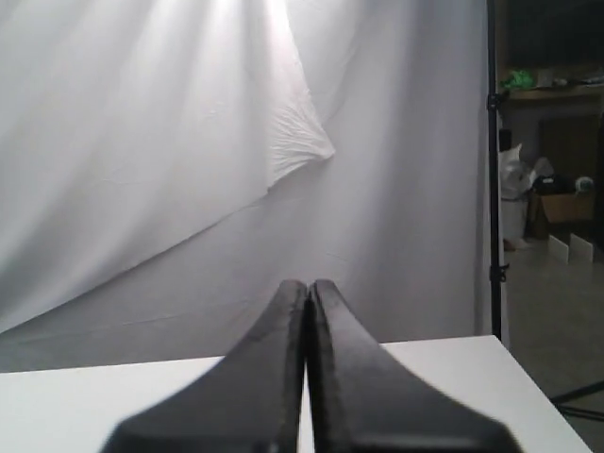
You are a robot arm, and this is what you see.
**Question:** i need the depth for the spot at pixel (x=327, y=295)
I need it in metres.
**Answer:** 0.11

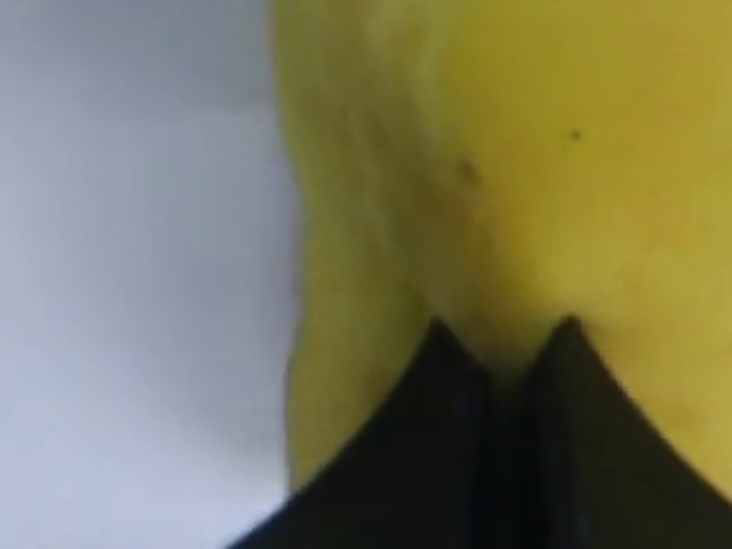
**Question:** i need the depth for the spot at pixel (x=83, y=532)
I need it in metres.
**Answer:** 0.21

